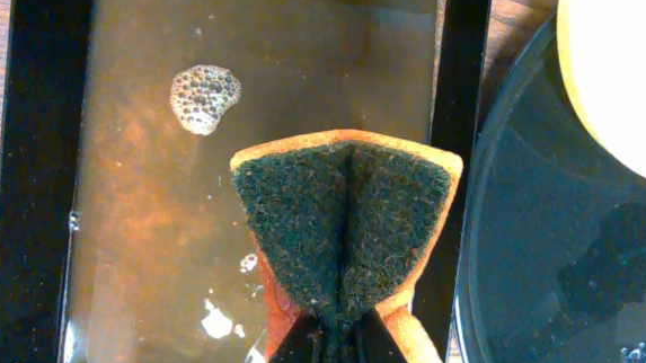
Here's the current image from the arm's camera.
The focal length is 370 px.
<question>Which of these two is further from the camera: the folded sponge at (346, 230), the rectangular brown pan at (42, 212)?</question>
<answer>The rectangular brown pan.</answer>
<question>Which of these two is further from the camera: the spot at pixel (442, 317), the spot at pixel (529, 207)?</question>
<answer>The spot at pixel (529, 207).</answer>
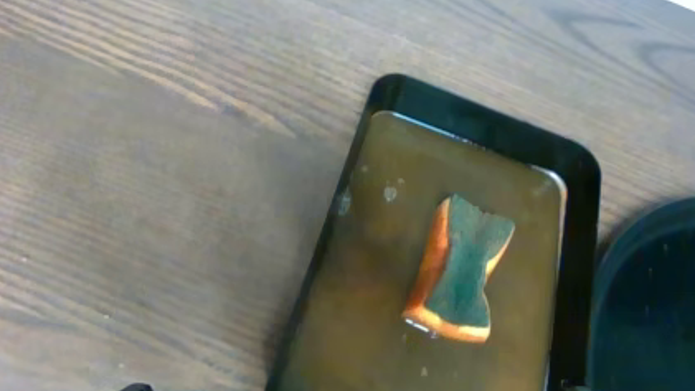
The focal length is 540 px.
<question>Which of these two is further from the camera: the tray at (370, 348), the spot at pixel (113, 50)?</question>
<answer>The spot at pixel (113, 50).</answer>
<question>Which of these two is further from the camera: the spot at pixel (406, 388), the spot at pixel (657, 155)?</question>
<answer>The spot at pixel (657, 155).</answer>
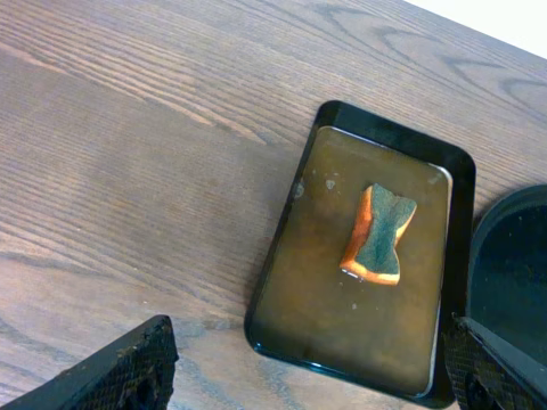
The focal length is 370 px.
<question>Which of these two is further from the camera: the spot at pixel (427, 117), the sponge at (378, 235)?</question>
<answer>The spot at pixel (427, 117).</answer>
